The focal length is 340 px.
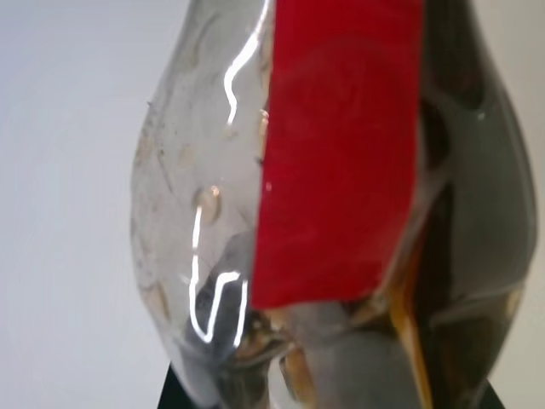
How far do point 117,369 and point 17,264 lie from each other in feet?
0.477

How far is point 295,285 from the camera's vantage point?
0.149 m

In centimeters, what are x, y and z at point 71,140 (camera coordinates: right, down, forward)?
(-20.0, -6.6, 33.3)

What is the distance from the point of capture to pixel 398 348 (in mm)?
64

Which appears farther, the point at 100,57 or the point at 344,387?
the point at 100,57

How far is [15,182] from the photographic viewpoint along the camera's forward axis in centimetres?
33.6

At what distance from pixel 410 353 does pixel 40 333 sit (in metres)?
0.381

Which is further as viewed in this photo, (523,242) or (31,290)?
(31,290)

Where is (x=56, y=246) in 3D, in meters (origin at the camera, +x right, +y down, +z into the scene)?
(-0.214, 0.040, 0.330)

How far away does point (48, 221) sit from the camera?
33.1 centimetres

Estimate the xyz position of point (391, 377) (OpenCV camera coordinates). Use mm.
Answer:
(22, 31, 60)

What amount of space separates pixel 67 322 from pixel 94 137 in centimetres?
18.6

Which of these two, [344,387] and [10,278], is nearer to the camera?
[344,387]

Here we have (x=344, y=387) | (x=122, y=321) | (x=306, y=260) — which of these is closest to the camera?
(x=344, y=387)

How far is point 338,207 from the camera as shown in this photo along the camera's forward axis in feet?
0.525

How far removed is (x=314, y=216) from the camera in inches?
6.24

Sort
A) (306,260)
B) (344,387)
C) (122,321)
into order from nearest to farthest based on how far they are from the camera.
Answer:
(344,387)
(306,260)
(122,321)

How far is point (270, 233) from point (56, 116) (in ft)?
0.975

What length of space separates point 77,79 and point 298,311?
14.30 inches

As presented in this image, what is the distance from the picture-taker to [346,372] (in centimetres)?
6.2

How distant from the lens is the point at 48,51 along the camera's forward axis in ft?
1.103

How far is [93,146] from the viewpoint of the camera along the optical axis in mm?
332

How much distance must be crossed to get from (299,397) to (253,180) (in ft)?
0.445
